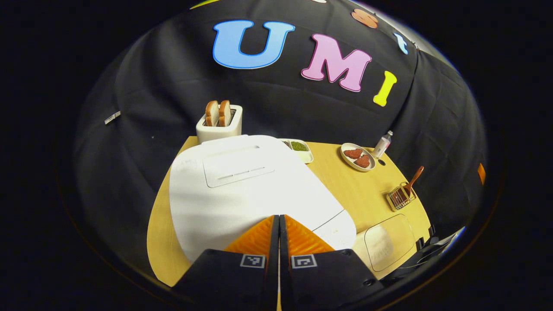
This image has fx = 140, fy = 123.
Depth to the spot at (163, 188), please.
Close to 31.8 centimetres.
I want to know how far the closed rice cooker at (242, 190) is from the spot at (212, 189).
Around 4.3 centimetres.
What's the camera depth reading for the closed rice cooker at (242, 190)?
18.1 centimetres or so.
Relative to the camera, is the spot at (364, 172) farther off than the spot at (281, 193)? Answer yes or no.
yes
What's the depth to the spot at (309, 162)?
I'd estimate 52.0 centimetres.
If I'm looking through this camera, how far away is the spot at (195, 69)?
Depth: 36.9 centimetres.
